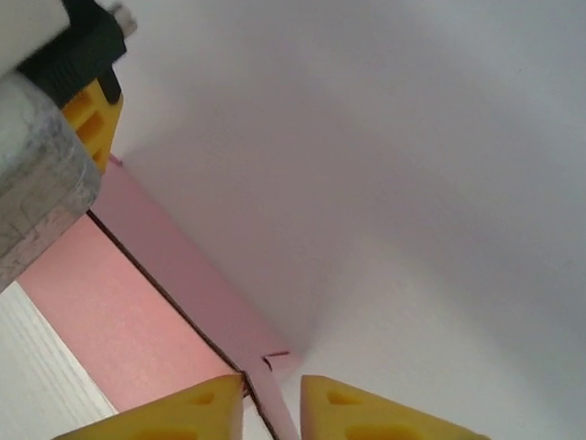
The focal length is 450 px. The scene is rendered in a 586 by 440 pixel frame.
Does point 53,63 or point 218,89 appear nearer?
point 53,63

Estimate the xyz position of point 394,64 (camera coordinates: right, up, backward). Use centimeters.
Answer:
(5.5, 8.4, -24.6)

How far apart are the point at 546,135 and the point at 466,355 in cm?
11.7

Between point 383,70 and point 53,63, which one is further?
point 383,70

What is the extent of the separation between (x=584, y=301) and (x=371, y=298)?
0.324ft

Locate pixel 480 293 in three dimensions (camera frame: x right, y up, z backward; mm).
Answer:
(91, -36, -221)

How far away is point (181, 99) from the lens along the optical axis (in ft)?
0.84

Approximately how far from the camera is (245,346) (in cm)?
22.3

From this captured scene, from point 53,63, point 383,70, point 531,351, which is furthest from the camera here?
point 383,70

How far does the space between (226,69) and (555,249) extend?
19.7cm

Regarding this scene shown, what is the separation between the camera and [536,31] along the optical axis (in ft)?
0.79

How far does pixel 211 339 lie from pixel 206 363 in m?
0.01

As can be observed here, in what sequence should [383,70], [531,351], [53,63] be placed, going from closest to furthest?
[53,63] → [531,351] → [383,70]

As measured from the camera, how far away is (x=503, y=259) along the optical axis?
0.22 metres

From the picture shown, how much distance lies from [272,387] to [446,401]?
8.3 cm

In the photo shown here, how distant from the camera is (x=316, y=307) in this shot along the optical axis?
228mm

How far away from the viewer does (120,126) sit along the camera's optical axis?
25.5cm

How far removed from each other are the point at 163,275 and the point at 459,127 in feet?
0.57

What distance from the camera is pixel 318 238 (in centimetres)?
23.4

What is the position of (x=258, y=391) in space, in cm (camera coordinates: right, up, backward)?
(-1.7, -8.4, -21.8)

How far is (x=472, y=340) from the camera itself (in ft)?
0.71

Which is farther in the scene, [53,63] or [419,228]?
[419,228]

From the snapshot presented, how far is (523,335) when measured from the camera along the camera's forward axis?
216 mm
